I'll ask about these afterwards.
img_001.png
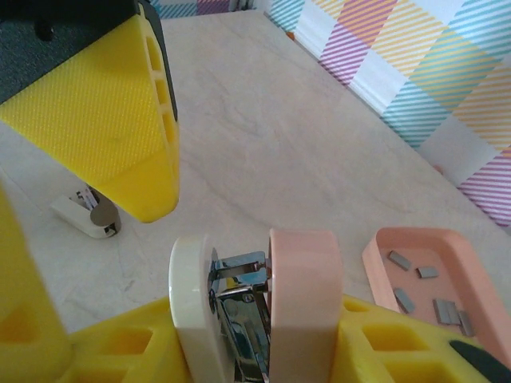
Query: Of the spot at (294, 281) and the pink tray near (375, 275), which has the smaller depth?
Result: The spot at (294, 281).
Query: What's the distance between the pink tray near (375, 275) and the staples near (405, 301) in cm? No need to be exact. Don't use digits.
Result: Five centimetres.
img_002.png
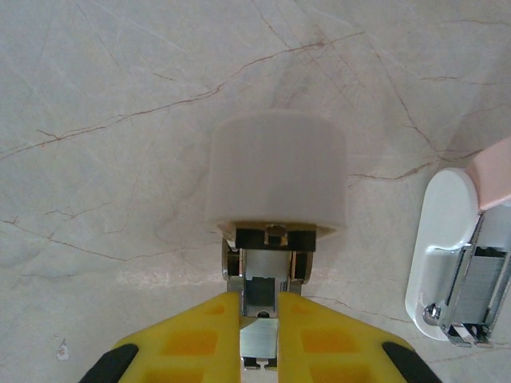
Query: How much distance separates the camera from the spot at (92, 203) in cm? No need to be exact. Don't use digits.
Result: Twelve centimetres.
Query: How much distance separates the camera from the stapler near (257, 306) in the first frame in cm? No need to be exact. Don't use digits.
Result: Eight centimetres.
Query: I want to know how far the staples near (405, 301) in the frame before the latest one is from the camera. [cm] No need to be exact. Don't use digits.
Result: Thirty-five centimetres.
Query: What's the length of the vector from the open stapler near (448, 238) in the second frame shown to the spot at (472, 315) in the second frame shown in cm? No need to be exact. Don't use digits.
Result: Three centimetres.
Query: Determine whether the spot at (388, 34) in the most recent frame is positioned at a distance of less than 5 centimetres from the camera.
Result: Nope.
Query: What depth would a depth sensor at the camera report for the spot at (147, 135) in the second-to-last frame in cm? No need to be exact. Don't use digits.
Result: Ten centimetres.
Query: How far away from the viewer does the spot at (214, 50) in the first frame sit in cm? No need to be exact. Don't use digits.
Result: Fifty-six centimetres.
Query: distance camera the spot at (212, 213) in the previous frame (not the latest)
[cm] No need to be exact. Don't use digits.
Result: Thirty-seven centimetres.
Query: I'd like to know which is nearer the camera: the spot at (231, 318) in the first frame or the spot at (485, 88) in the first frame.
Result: The spot at (231, 318) in the first frame.
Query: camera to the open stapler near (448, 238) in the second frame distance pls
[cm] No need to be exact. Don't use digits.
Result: Ten centimetres.
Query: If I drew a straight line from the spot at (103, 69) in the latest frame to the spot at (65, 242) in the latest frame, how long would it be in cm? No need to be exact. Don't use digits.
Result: Seven centimetres.
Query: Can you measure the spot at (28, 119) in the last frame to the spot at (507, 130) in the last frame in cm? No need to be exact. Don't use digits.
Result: Sixteen centimetres.
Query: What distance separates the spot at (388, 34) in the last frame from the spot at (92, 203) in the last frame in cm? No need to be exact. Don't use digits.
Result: Twelve centimetres.
